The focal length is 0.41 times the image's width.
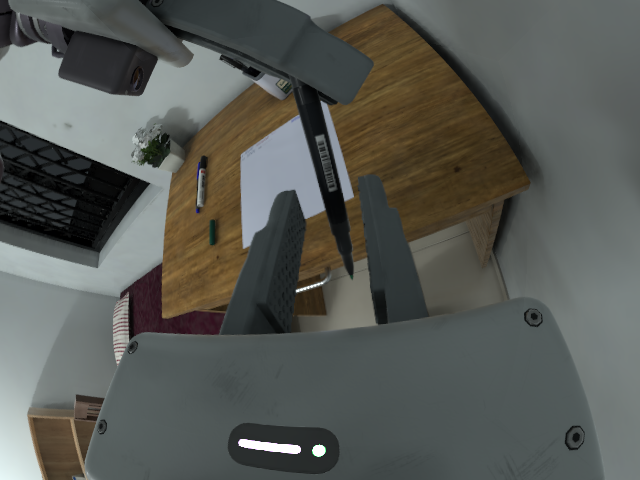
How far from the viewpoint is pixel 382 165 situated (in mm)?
327

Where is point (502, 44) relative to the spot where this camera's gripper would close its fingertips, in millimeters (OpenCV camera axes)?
(169, -160, 17)

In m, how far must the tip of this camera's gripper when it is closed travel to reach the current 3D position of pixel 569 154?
0.213

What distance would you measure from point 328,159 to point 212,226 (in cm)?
43.0

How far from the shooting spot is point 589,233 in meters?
0.150

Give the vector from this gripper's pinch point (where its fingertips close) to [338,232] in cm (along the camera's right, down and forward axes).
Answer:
(0.3, 2.4, -0.9)

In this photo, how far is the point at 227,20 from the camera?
65mm

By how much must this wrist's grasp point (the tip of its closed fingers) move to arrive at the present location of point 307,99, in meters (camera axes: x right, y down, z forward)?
(-0.011, -0.030, -0.045)

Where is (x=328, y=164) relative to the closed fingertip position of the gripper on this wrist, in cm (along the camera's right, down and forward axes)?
(-0.2, -0.6, -2.8)

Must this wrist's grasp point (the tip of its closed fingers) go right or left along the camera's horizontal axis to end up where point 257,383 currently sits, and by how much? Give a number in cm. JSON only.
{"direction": "left", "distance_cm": 1.8}

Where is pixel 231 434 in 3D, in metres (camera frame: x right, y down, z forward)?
(-0.015, 0.033, 0.035)

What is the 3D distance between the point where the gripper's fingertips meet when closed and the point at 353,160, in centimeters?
22.9

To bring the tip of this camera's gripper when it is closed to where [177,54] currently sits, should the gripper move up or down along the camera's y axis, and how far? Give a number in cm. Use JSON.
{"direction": "up", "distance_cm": 6.2}

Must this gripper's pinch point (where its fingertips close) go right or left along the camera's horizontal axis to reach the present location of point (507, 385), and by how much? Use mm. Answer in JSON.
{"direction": "right", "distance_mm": 24}

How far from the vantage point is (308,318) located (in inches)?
47.48

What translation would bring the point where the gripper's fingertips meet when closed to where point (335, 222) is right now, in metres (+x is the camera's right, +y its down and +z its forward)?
(0.002, 0.019, -0.012)

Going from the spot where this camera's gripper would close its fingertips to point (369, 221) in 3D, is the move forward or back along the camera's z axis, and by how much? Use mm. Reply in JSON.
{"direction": "back", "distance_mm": 50}

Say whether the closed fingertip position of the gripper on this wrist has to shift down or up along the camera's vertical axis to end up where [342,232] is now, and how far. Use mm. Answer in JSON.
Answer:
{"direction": "down", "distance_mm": 24}
